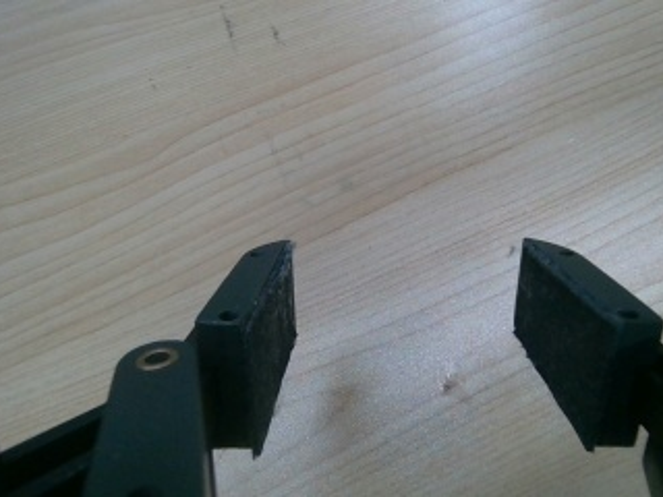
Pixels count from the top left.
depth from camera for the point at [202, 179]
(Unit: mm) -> 186
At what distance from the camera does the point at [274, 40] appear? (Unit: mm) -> 221
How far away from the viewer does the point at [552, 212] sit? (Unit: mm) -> 151
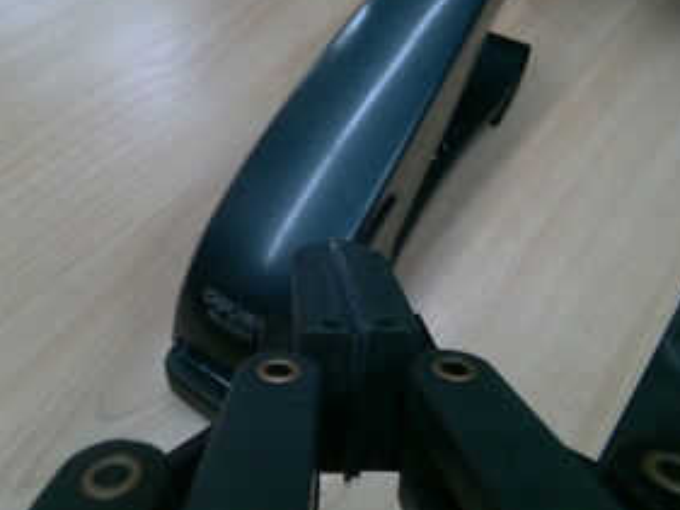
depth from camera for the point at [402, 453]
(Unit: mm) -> 81
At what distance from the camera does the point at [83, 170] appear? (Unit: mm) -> 224
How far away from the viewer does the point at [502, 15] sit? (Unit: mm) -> 310
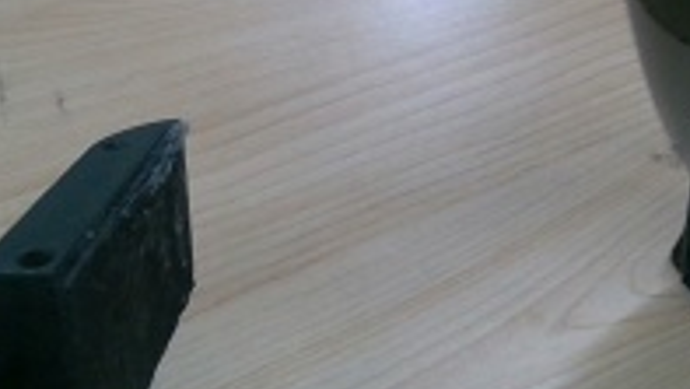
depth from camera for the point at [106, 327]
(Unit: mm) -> 77
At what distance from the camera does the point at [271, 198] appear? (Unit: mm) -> 268
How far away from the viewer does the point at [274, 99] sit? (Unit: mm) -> 301
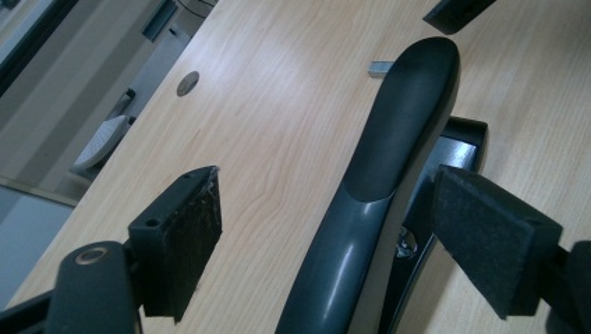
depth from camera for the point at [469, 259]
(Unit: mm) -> 81
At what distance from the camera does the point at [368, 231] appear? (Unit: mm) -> 139
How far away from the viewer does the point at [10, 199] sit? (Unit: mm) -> 1133
